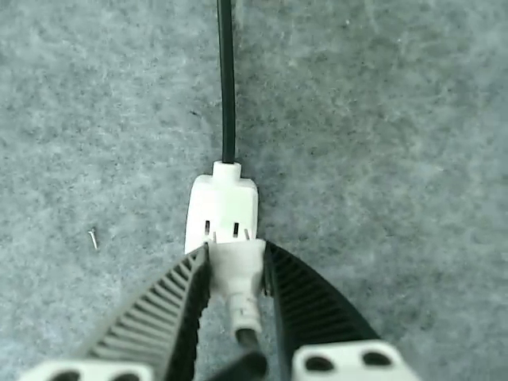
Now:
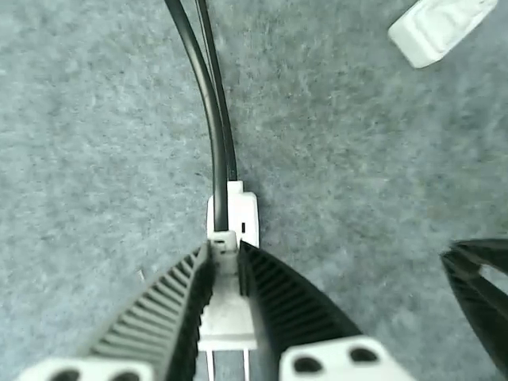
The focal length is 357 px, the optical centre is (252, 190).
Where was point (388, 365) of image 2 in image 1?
on the gripper
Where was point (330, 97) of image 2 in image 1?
[399, 40]
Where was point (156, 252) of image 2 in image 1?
[119, 210]
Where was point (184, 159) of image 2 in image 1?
[179, 88]
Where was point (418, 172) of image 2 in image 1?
[481, 166]
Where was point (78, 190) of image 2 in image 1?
[16, 104]
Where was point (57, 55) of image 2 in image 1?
out of view
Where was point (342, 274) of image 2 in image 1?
[354, 275]
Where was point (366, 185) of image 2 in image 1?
[413, 171]
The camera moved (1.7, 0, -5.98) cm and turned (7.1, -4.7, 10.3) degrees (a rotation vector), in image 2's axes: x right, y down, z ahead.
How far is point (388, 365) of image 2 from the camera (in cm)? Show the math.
Same point in image 1: it moves with the camera, so can't triangulate
Estimated depth ≈ 7.1 cm
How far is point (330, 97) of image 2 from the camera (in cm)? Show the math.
Same point in image 1: (399, 40)
Lens distortion: small
With the camera's turn undone = (399, 40) rotated by (-7.1, 4.7, -10.3) degrees = (401, 60)
Parallax in x = 401 - 330 = 71 px
Pixels from centre = 401 - 252 = 149 px
Depth = (focal length * move right - pixels from centre * move ahead) / parallax = (357 * 1.7 - 149 * (-5.98)) / 71 = (606.9 - (-891.02)) / 71 = 1497.92 / 71 = 21.1 cm
